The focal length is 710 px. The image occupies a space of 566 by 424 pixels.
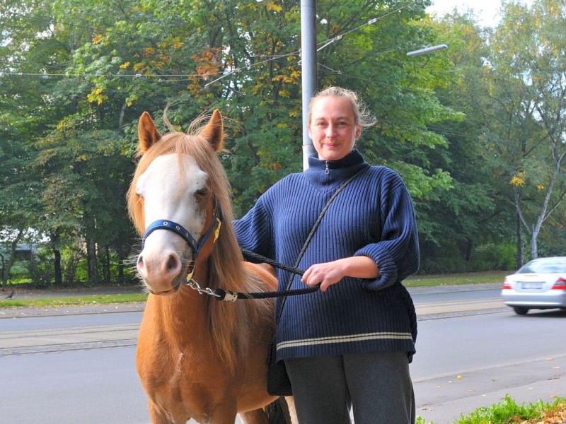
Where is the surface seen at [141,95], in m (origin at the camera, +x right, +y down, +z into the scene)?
(-4.91, -4.03, 24.62)

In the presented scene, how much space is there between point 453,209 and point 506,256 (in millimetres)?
9870

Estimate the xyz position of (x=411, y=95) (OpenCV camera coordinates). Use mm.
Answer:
(4661, -4250, 25844)

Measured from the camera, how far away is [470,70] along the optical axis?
4028 cm

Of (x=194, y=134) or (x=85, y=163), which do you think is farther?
(x=85, y=163)

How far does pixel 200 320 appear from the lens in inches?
122

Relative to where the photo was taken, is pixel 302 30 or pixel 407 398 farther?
pixel 302 30

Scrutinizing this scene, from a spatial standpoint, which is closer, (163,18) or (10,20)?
(163,18)

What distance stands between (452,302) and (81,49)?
14.4 meters

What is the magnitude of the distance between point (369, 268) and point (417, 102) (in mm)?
23995

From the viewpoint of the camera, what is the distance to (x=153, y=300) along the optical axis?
3.23m

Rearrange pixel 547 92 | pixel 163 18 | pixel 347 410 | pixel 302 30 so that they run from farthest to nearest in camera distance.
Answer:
pixel 547 92 > pixel 163 18 > pixel 302 30 > pixel 347 410

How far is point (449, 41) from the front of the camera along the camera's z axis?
3036 cm

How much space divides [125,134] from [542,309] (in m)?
15.2

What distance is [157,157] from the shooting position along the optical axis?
9.88 feet

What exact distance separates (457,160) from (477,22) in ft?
39.8

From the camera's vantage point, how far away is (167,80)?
23.9 m

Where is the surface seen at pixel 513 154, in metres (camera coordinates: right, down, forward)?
(13.18, -3.30, 40.75)

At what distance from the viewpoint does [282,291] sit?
10.3 feet

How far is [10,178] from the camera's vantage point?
89.0 feet

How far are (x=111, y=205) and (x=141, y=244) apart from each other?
2533cm

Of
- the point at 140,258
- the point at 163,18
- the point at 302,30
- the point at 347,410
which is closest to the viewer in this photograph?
the point at 140,258

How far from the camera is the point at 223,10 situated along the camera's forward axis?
74.9 feet
